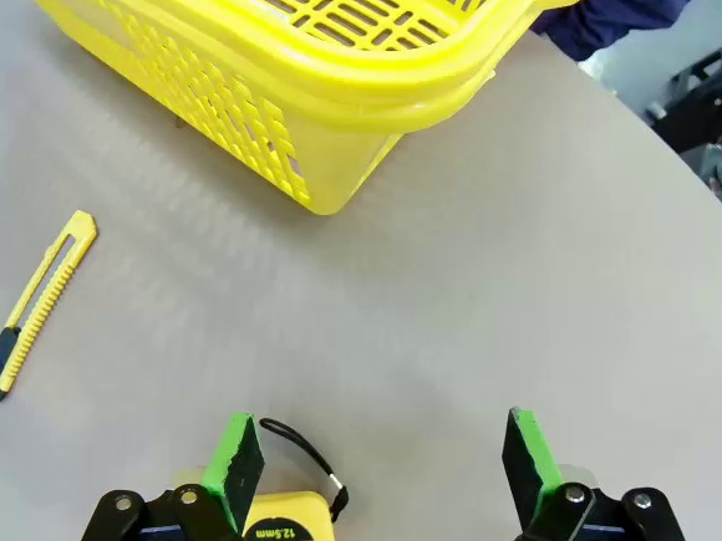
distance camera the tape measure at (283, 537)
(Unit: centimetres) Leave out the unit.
20.7
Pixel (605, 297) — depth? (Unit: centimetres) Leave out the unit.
27.6
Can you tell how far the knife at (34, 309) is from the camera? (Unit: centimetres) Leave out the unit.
22.6
